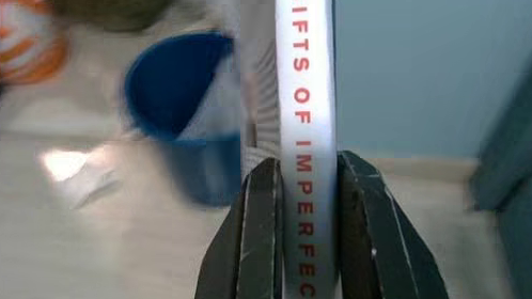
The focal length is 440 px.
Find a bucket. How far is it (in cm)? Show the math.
Location: (169, 80)
Edge pixels: (176, 38), (188, 195)
Size in the image = sqrt((188 - 176)^2 + (195 - 38)^2) = 157 px
Physical size: about 31.0 cm
Distance from the camera = focal length * physical size / size in the image = 440 * 31.0 / 157 = 86.9 cm
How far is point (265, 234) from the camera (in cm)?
7.5
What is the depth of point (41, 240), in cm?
87.4
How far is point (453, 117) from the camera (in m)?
0.809
